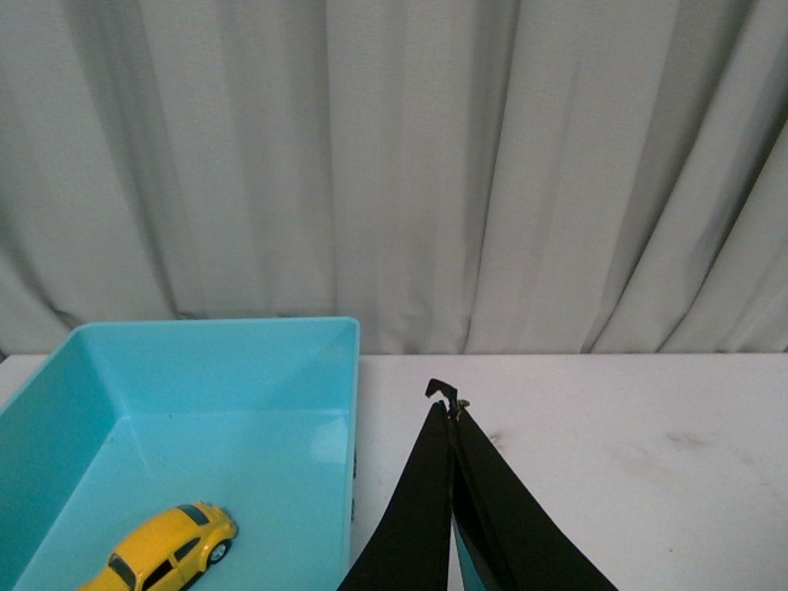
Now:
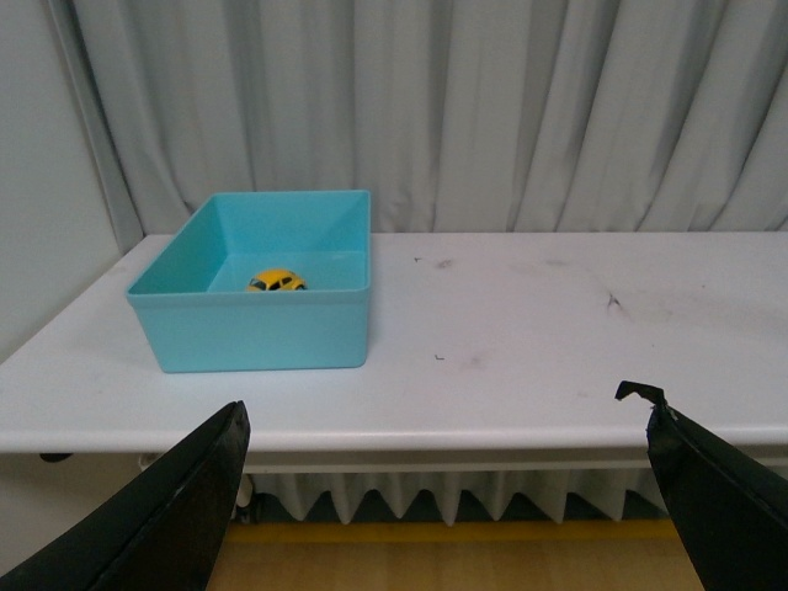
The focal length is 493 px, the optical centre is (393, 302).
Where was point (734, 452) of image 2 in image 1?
on the gripper
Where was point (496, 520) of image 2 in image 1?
hidden
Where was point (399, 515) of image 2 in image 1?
hidden
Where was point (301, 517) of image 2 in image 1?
hidden
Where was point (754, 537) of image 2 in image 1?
on the gripper
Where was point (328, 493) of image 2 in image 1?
hidden
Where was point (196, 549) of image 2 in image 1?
on the gripper
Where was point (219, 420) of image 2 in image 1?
on the gripper
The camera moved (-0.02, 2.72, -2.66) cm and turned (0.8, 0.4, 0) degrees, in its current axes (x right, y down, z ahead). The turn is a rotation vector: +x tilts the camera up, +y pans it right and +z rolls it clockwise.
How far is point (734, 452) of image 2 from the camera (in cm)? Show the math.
In image 1: it moves with the camera, so can't triangulate
Depth ≈ 8.1 cm
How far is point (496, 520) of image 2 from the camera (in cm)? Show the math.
In image 1: hidden, so can't triangulate
Depth ≈ 94.7 cm
